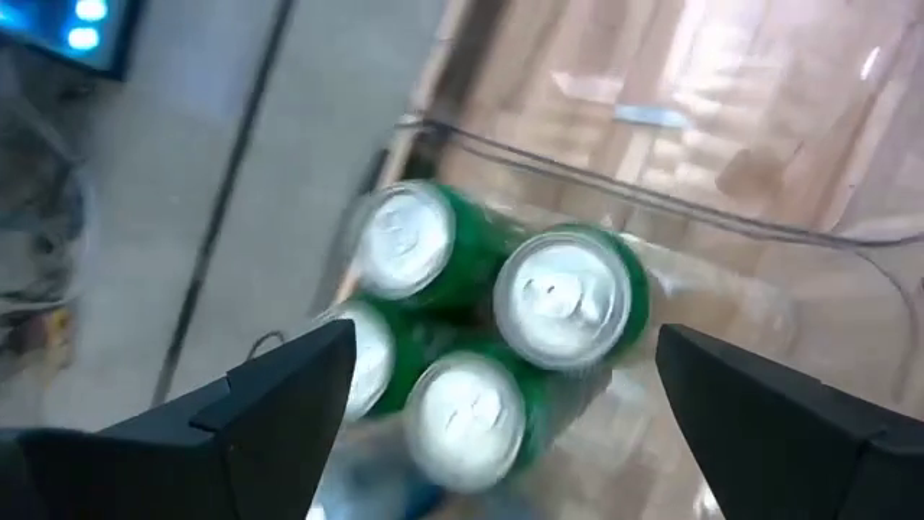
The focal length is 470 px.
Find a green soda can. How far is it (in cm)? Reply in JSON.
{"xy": [438, 243], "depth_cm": 21.1}
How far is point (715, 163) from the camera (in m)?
0.280
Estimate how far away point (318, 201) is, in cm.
153.8
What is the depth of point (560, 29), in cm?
32.7
